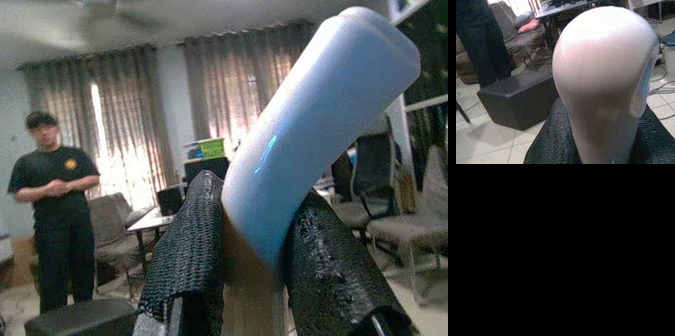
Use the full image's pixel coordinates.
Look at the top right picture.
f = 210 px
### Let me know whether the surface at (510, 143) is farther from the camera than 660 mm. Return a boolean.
True

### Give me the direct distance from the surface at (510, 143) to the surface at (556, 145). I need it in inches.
52 in.

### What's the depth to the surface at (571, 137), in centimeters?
6 cm.

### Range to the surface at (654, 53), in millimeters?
67 mm.

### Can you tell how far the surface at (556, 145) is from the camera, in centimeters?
6 cm.

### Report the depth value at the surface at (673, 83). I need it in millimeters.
1324 mm.

